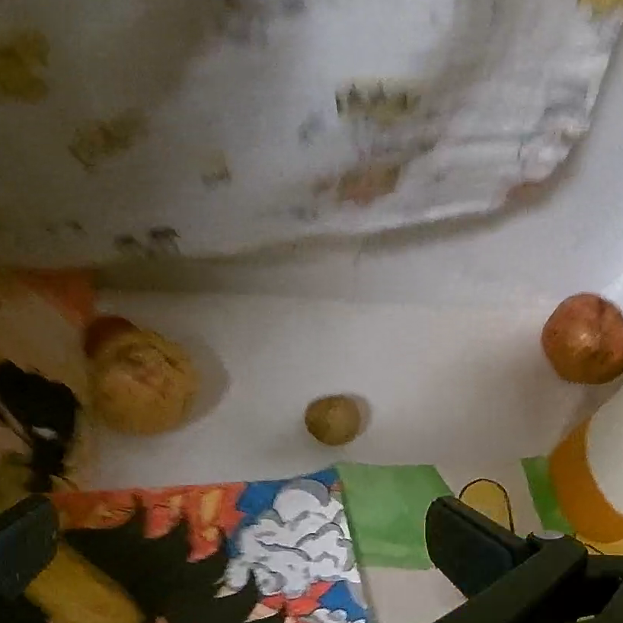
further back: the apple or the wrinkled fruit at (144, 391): The apple
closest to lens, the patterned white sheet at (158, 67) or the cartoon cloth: The patterned white sheet
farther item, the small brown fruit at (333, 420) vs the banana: The small brown fruit
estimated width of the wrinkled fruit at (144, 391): 5.3 cm
